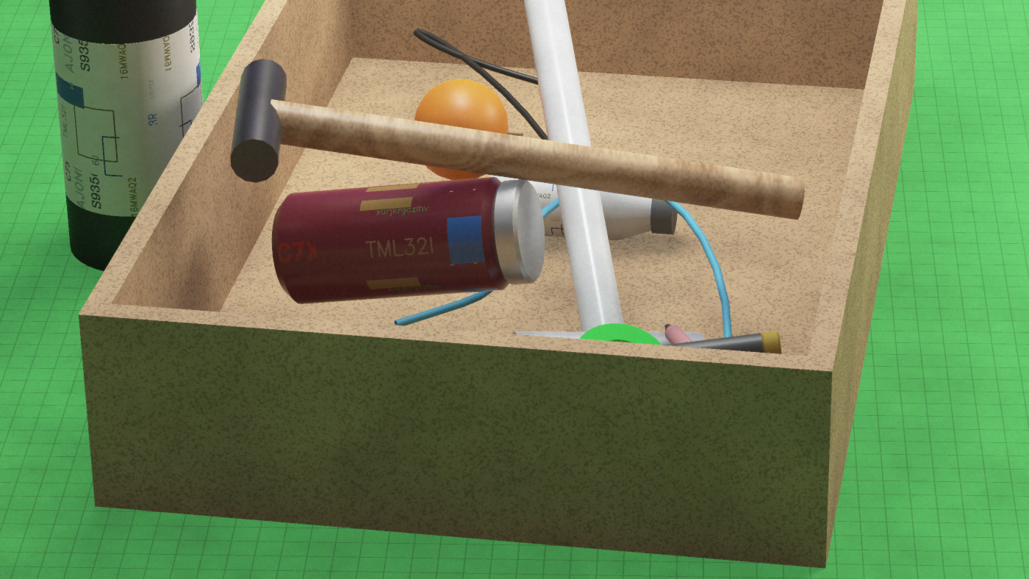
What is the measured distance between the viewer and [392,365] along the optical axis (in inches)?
71.79

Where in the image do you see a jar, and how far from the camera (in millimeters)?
(408, 239), 1983 millimeters

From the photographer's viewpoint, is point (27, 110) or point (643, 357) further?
point (27, 110)

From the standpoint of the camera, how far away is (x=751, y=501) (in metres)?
1.82

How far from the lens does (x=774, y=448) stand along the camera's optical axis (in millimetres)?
1806

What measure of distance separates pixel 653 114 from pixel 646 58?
0.06 m

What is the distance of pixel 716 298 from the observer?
209.1 cm

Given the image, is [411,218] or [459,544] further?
[411,218]

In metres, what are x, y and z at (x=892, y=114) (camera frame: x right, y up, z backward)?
(0.232, 0.107, -2.132)

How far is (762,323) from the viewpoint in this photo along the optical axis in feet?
6.77

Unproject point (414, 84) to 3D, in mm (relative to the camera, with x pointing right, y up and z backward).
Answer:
(-68, 140, -2363)

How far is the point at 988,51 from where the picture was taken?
2402 millimetres

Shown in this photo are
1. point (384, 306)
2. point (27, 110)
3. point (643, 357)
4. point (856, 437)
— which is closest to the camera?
point (643, 357)

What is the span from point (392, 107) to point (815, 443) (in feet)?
2.02

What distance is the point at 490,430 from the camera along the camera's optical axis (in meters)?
1.83

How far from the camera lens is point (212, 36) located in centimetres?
244.5

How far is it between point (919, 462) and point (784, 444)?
151 mm

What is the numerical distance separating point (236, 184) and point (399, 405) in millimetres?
316
